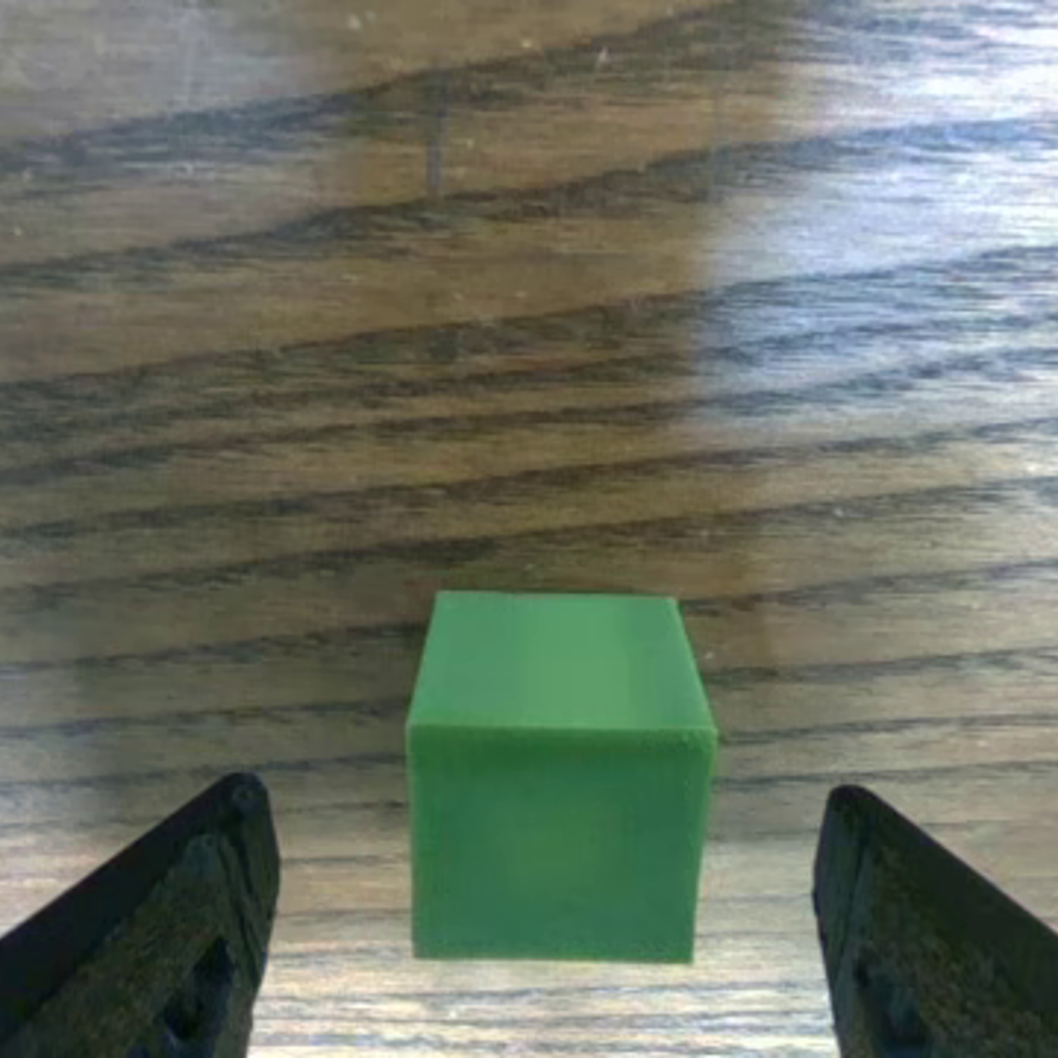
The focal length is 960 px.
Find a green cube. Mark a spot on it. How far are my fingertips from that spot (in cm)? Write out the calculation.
Where the fingertips would meet: at (549, 824), depth ≈ 9.8 cm
Green cube: at (559, 724), depth ≈ 8.1 cm
Forward = object depth - fingertip depth = 8.1 - 9.8 = -1.7 cm
Right of the fingertips ≈ 0.1 cm
Down from the fingertips ≈ -1.3 cm
Total distance = √(forward² + right² + down²) = √((-1.7)² + 0.1² + (-1.3)²) = 2.1 cm
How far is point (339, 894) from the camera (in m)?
0.119
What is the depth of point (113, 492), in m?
0.099
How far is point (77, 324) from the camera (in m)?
0.093
